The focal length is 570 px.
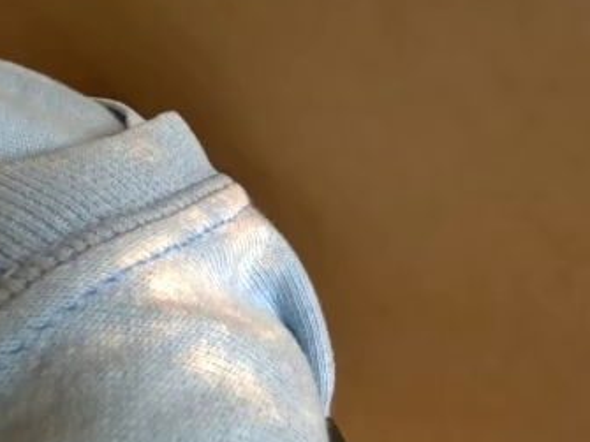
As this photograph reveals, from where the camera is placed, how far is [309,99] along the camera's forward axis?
0.731ft

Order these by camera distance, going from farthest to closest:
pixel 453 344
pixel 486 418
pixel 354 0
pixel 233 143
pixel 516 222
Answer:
pixel 486 418, pixel 453 344, pixel 233 143, pixel 516 222, pixel 354 0

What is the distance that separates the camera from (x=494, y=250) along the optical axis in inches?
9.22

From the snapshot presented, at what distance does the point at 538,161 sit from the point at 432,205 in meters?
0.04

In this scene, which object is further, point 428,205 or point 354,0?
point 428,205

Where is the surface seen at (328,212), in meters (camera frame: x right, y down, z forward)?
(0.015, -0.004, 0.257)

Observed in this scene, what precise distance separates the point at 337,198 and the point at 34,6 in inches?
6.23

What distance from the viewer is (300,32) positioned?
8.14 inches

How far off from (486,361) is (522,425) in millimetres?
50

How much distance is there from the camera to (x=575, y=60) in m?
0.18

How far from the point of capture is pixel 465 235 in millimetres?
235

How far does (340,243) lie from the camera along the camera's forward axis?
0.873ft

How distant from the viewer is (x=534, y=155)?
0.20 metres

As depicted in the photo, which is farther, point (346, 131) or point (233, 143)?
point (233, 143)

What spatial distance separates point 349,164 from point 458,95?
54 mm

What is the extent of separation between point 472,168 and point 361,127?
44mm

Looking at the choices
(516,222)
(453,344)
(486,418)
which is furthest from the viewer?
(486,418)

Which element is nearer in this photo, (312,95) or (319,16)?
(319,16)

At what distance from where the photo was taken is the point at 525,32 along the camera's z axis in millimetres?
177

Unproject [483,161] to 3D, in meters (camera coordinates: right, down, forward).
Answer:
(0.068, -0.021, 0.210)

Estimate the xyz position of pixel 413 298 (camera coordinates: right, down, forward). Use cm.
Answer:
(5.5, 3.7, 27.1)

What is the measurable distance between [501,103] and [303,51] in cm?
7.1

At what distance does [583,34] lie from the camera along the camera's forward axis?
17.1 centimetres
